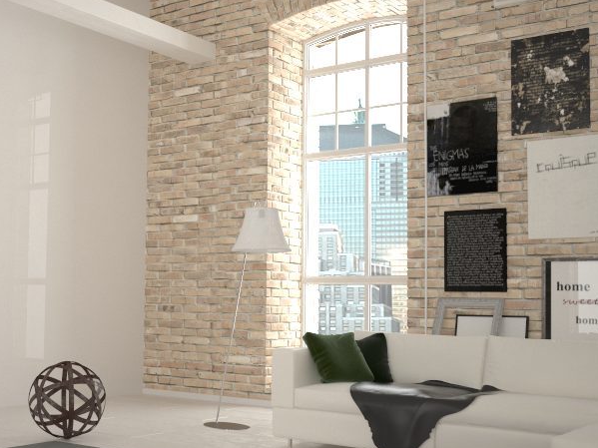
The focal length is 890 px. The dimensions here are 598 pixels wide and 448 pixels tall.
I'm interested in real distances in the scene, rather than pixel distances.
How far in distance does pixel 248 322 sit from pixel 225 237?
89 centimetres

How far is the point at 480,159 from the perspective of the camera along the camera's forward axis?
770cm

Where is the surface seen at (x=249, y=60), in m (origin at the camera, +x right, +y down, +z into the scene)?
(-0.51, -1.64, 9.01)

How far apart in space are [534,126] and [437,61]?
40.7 inches

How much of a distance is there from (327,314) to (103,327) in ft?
7.48

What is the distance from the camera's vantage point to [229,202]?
900 centimetres

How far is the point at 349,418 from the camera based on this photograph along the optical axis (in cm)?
579

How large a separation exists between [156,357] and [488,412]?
4.76 metres

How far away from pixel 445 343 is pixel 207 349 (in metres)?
3.27

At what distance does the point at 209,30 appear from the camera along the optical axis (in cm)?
931

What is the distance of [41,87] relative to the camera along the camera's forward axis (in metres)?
8.30

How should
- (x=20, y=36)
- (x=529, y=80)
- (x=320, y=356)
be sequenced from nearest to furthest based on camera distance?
(x=320, y=356), (x=529, y=80), (x=20, y=36)

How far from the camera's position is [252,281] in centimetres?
877

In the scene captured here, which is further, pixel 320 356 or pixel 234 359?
pixel 234 359

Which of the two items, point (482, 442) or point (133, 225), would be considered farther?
point (133, 225)

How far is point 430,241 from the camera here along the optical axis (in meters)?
7.89

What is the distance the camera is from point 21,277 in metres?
7.98

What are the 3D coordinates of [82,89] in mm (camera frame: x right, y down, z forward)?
(-2171, -1365, 8790)

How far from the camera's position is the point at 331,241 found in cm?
916

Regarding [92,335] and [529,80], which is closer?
[529,80]

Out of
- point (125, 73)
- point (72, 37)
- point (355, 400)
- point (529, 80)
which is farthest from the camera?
point (125, 73)

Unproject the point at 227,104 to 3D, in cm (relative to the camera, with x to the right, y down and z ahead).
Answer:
(-74, -122, 912)

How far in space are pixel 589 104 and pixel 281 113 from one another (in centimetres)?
294
